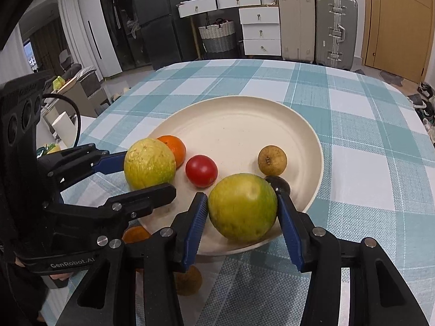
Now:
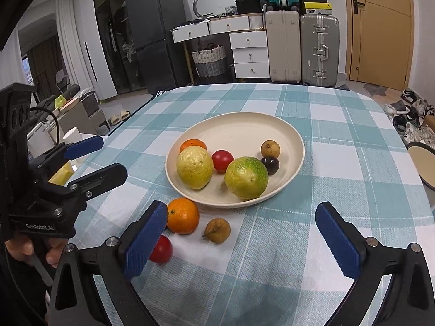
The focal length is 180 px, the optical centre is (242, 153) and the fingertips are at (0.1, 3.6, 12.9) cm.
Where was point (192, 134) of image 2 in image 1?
[174, 123]
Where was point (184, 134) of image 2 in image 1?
[164, 123]
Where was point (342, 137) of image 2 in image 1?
[370, 140]
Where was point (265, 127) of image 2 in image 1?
[269, 118]
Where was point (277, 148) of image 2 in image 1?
[282, 163]
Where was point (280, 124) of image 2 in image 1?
[289, 117]
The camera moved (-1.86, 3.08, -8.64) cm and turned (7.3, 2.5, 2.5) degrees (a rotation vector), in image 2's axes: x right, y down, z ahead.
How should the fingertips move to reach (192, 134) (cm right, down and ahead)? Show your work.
Match in image 1: (174, 123)
Lens distortion: too large to triangulate
Depth ≈ 32.1 cm
Right of the camera ≈ -9.1 cm
Down from the camera ≈ -3.6 cm
Offset = (right, down, depth) - fingertips = (-9.1, -3.6, 32.1) - (0.1, 3.6, 12.9) = (-9.2, -7.2, 19.2) cm
Between the fingers? no
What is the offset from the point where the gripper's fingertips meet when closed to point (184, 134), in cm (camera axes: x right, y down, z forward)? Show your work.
Match in image 1: (164, 123)
Lens distortion: too large to triangulate
Depth ≈ 30.9 cm
Right of the camera ≈ -10.3 cm
Down from the camera ≈ -3.4 cm
Offset = (right, down, depth) - fingertips = (-10.3, -3.4, 30.9) - (0.1, 3.6, 12.9) = (-10.4, -7.0, 18.0) cm
Between the fingers? no
